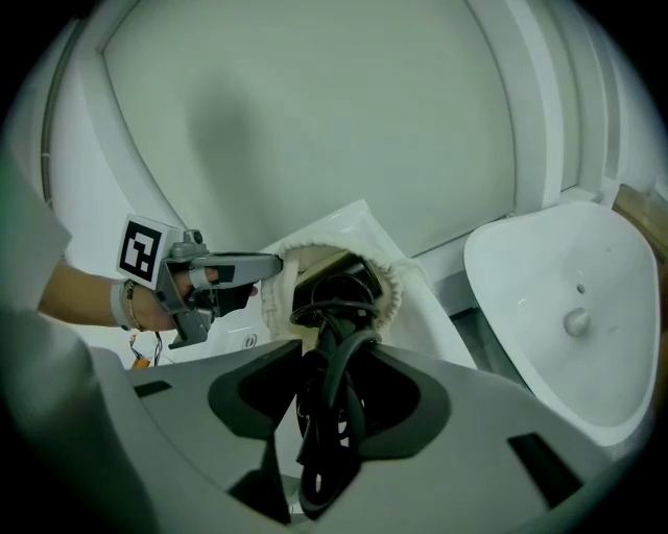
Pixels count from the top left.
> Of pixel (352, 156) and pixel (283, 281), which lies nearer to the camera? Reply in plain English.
Comparing pixel (352, 156) and pixel (283, 281), the smaller distance from the camera belongs to pixel (283, 281).
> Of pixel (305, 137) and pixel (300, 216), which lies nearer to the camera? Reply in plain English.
Comparing pixel (305, 137) and pixel (300, 216), the smaller distance from the camera belongs to pixel (305, 137).
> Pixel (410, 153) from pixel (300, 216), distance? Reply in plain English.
A string stretched from pixel (410, 153) to pixel (300, 216) would measure 18.3in.
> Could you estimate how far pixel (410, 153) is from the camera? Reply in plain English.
The range from the camera to pixel (410, 153) is 17.8in.
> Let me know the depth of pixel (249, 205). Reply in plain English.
From the viewpoint of this photo, pixel (249, 205) is 21.4in away.
